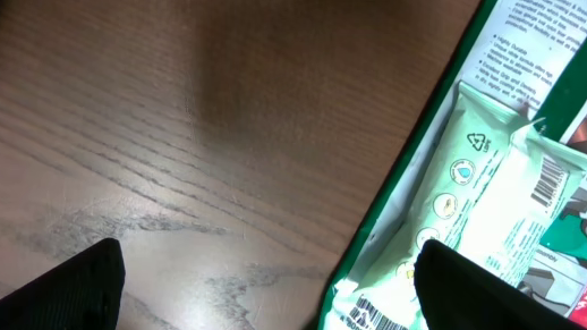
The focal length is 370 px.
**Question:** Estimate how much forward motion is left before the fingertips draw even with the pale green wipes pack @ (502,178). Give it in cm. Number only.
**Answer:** 8.3

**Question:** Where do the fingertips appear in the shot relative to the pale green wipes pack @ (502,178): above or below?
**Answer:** below

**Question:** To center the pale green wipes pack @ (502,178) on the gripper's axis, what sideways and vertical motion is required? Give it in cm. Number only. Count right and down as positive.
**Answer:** 11.9, 3.0

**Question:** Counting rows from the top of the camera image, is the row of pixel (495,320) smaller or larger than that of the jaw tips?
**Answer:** larger

